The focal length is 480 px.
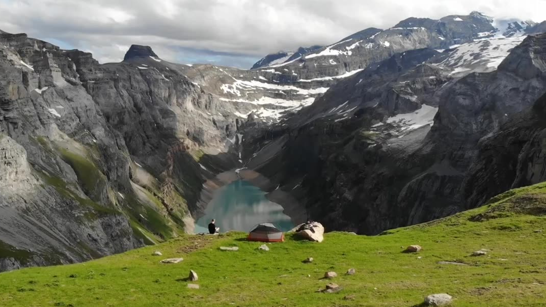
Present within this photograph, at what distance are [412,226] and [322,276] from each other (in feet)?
82.2

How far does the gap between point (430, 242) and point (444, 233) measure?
12.1 ft

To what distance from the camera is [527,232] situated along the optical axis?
3987 centimetres

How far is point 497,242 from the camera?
126 feet

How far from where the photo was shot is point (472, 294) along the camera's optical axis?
25380mm

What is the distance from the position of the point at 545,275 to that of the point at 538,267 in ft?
7.57

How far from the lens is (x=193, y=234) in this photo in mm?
45524

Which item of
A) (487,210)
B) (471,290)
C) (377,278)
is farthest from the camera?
(487,210)

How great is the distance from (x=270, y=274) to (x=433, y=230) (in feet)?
65.2

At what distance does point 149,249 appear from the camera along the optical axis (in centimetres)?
4184

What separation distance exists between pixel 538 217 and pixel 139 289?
114 feet

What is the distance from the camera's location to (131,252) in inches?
1632

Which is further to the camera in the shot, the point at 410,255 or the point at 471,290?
the point at 410,255

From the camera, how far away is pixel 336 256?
123 feet

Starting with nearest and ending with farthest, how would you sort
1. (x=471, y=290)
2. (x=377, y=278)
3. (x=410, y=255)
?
(x=471, y=290), (x=377, y=278), (x=410, y=255)

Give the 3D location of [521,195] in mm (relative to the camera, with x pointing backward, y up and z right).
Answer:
(-49651, -4361, 25589)

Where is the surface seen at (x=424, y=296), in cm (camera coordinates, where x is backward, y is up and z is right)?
(-2580, -768, 810)

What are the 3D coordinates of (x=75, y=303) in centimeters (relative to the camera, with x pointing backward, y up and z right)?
(-2828, -886, -1170)

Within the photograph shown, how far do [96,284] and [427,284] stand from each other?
21.0 m

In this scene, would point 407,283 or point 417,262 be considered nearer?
point 407,283

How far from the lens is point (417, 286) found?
28.0 m

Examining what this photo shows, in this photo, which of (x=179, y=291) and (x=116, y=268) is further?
(x=116, y=268)

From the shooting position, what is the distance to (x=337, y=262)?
35924mm
